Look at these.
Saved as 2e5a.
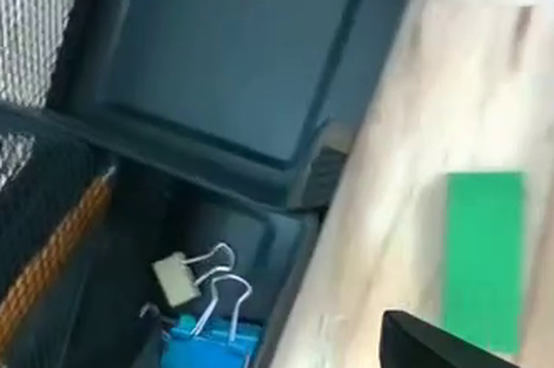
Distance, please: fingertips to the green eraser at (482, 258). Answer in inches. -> 2.8 inches
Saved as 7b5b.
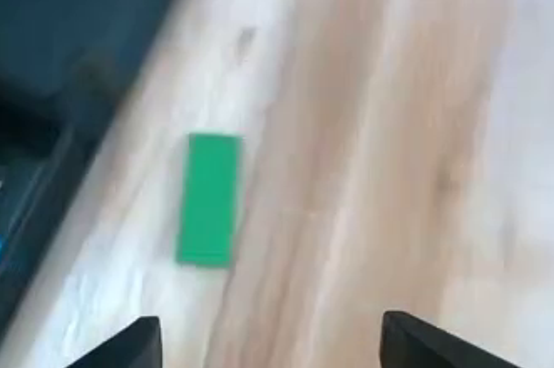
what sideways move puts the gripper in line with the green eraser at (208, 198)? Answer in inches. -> Left 0.7 inches
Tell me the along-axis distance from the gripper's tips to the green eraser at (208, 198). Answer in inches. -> 3.7 inches
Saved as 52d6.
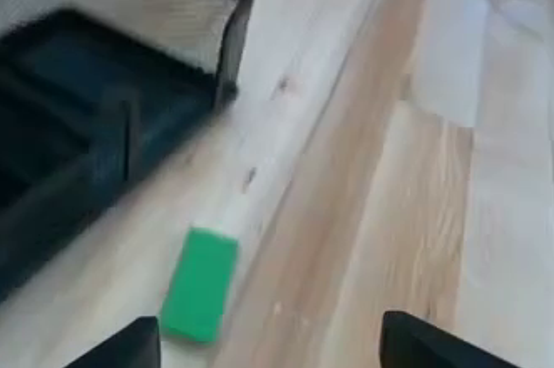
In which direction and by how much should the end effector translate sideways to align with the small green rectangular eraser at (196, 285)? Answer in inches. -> Left 0.8 inches
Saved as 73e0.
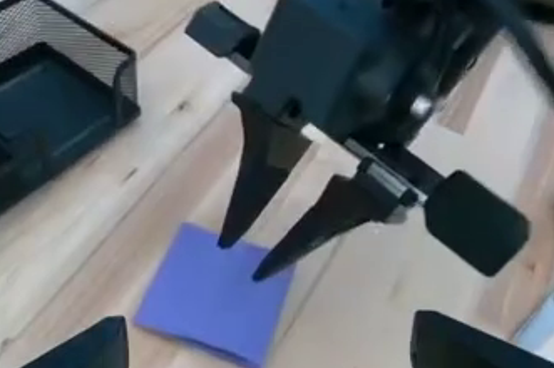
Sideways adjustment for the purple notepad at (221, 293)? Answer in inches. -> Left 0.5 inches
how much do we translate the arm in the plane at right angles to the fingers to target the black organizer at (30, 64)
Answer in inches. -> Left 6.2 inches and up 1.8 inches
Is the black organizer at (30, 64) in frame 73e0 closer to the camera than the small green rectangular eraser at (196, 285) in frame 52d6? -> No
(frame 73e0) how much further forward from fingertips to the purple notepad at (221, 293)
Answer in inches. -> 7.5 inches
